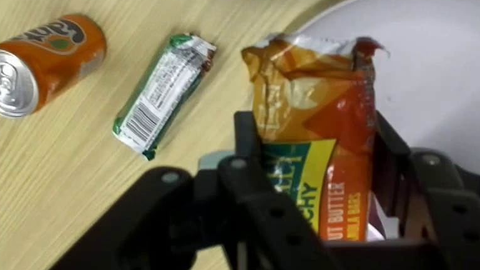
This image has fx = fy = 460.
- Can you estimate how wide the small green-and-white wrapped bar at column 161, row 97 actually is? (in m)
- About 0.039 metres
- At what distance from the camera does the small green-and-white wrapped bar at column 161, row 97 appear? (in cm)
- About 38.8 centimetres
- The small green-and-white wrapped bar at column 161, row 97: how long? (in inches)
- About 4.7 inches
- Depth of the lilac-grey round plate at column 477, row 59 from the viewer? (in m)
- About 0.342 metres
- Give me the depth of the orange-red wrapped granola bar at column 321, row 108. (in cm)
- About 14.2 centimetres
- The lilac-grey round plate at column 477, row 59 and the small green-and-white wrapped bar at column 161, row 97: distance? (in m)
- About 0.248 metres
